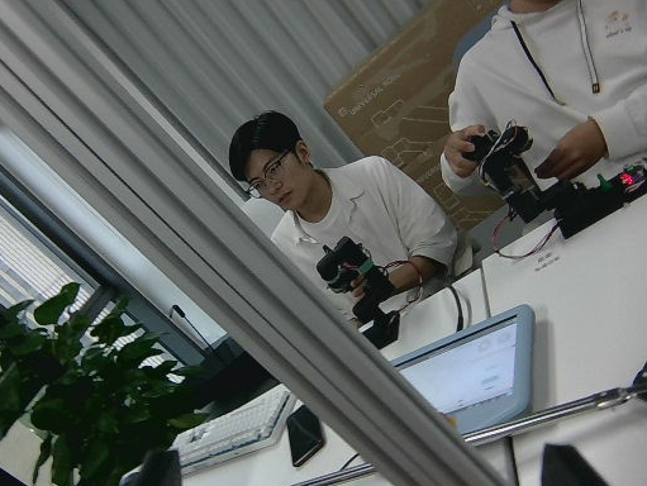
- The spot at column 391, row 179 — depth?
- The depth is 1.53 m.
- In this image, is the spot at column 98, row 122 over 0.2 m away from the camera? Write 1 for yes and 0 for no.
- 1
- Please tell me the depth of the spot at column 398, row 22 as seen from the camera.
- 2.97 m, roughly.
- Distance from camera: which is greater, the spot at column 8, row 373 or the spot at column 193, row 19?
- The spot at column 193, row 19 lies farther out.
